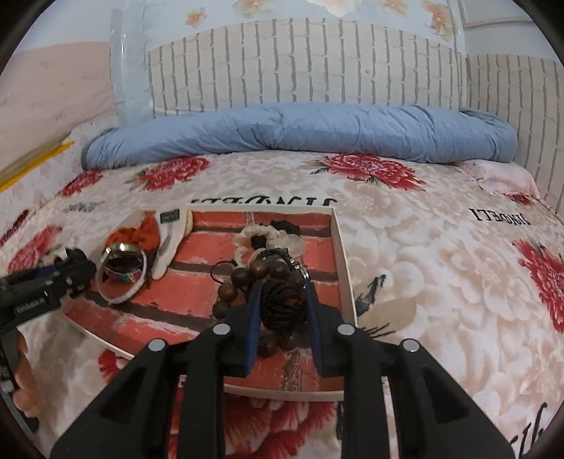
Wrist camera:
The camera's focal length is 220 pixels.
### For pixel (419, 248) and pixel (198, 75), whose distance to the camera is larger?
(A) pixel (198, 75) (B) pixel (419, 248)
(A) pixel (198, 75)

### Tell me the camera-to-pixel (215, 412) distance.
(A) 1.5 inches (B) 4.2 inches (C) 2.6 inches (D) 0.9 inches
(A) 1.5 inches

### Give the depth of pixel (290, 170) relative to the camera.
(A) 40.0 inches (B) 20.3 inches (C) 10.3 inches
(B) 20.3 inches

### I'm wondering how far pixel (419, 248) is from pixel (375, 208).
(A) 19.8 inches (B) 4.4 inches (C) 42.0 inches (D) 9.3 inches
(B) 4.4 inches

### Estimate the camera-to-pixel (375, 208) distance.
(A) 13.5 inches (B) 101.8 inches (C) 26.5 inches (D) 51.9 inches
(A) 13.5 inches

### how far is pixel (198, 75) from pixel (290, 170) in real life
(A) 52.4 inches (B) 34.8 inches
(B) 34.8 inches

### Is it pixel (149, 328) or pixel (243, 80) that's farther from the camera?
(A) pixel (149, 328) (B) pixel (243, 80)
(B) pixel (243, 80)

